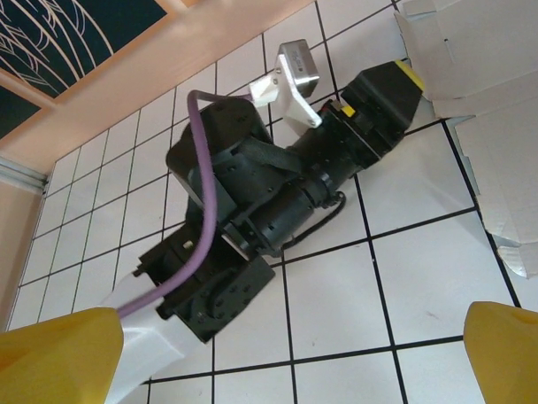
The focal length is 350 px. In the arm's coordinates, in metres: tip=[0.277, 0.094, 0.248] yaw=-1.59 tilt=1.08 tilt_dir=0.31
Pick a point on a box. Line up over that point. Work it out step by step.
Box: at (504, 32)
Going straight down, the gripper lands at: (449, 369)
Error right in the image ≈ 0.126 m
Error up in the image ≈ 0.302 m
Image right, in the arm's axes = (cos(yaw), sin(yaw)) = (cos(-1.59), sin(-1.59)) = (-0.019, -1.000)
Image up, in the arm's axes = (-sin(yaw), cos(yaw)) = (1.000, -0.019)
Move = error right × image right + error up × image up = 0.126 × (-0.019, -1.000) + 0.302 × (1.000, -0.019) = (0.300, -0.132) m
Goal = tip + move = (0.277, 0.094) + (0.300, -0.132) = (0.577, -0.038) m
Length of the move = √(0.300² + (-0.132)²) = 0.328 m
Lined up to begin with (within 0.02 m)? 0.328 ≥ 0.02, so no
